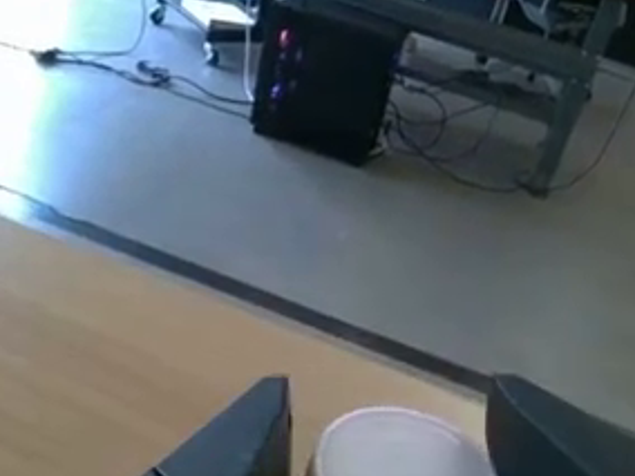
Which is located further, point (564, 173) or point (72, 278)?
point (564, 173)

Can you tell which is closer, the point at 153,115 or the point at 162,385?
the point at 162,385

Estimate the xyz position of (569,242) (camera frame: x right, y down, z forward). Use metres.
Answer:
(0.939, 0.018, 2.685)

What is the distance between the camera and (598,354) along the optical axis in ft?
6.924

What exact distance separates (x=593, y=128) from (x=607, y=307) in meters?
1.838

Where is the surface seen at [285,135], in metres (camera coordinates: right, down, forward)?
(-0.122, -0.390, 2.804)

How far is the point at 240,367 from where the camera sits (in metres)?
0.192

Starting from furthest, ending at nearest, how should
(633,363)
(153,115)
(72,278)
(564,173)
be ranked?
(564,173) → (153,115) → (633,363) → (72,278)

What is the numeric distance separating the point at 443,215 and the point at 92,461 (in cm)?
250.7

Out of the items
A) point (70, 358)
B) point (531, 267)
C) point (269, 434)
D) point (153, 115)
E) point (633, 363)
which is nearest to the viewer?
point (269, 434)

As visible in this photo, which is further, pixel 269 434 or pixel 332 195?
pixel 332 195

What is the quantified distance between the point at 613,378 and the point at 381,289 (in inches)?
27.86

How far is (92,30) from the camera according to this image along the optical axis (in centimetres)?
327.2

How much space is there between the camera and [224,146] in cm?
263.7

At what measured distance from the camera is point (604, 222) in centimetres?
293.0

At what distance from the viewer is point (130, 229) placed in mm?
2058

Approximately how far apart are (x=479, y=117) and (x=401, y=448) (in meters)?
3.646

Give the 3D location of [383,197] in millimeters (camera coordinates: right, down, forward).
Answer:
(237, -141, 2603)

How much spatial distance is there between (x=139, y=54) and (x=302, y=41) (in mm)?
904

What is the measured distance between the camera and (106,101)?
107.37 inches

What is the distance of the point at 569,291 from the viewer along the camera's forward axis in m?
2.375

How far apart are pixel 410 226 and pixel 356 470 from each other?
2.405 meters

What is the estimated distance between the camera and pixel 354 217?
7.950 ft
